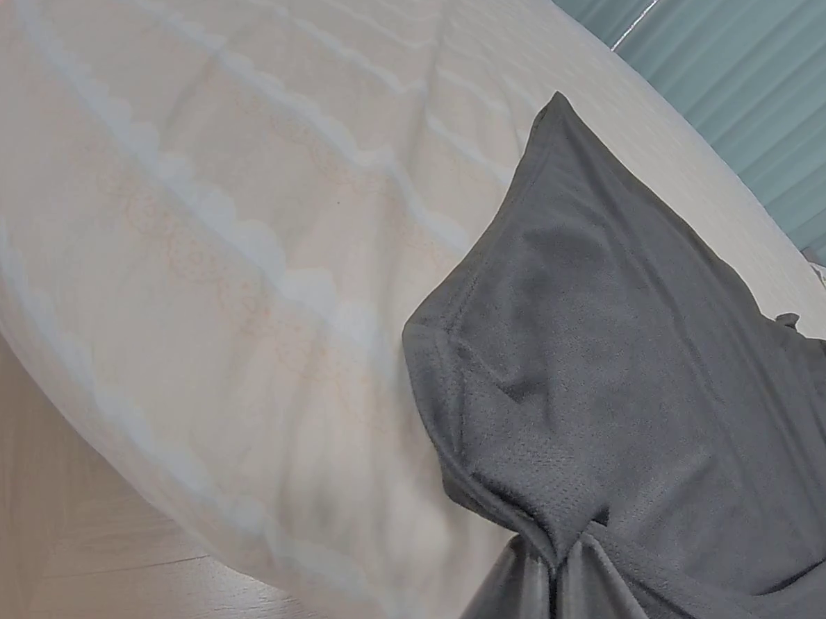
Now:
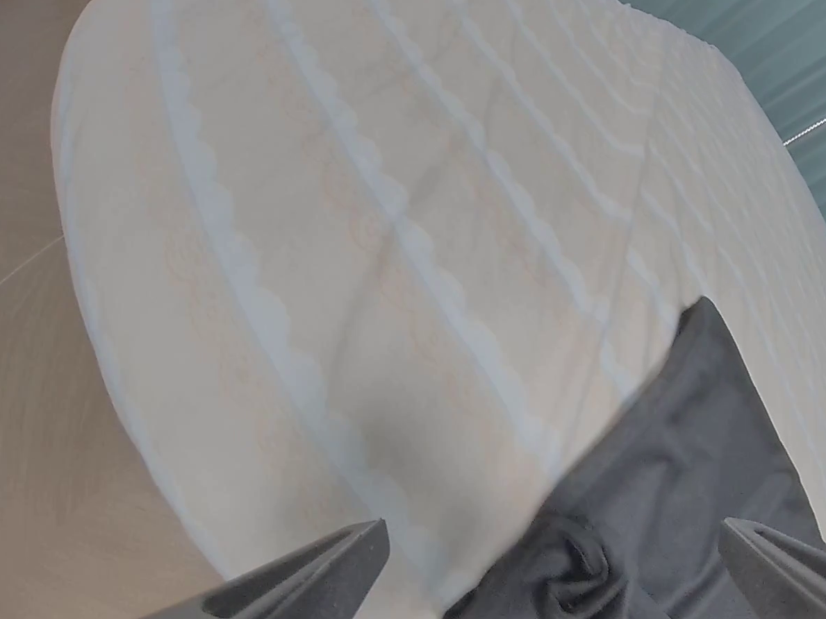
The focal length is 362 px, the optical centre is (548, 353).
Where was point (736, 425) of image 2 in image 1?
[606, 186]
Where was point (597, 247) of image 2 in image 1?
[408, 63]
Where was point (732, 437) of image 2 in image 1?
[605, 193]
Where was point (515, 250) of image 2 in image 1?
[327, 61]
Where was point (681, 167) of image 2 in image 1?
[488, 36]
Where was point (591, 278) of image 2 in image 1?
[406, 78]
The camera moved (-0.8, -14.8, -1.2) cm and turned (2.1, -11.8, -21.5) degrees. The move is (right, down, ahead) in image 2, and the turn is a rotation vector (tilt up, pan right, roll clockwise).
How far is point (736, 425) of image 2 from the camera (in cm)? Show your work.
In image 1: (606, 186)
Lens distortion: too large to triangulate
Estimated depth ≈ 27.4 cm
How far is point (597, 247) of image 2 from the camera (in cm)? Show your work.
In image 1: (408, 63)
Lens distortion: too large to triangulate
Estimated depth ≈ 24.0 cm
